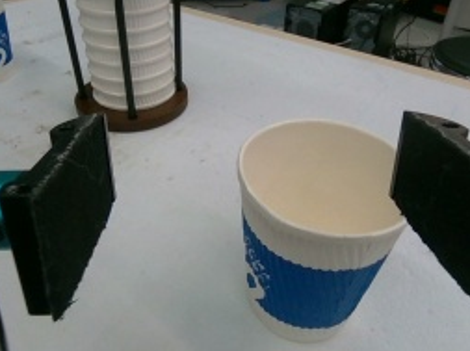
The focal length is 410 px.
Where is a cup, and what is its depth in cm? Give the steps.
Location: (309, 164)
Endpoints: (315, 121), (332, 332)
Span in pixels = √((332 − 315)² + (332 − 121)²) = 212 px
True span ≈ 10.2 cm
Distance = focal length × true span / span in pixels = 410 × 10.2 / 212 = 19.7 cm
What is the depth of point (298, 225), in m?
0.14
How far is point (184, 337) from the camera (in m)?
0.20
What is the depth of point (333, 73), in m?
0.46
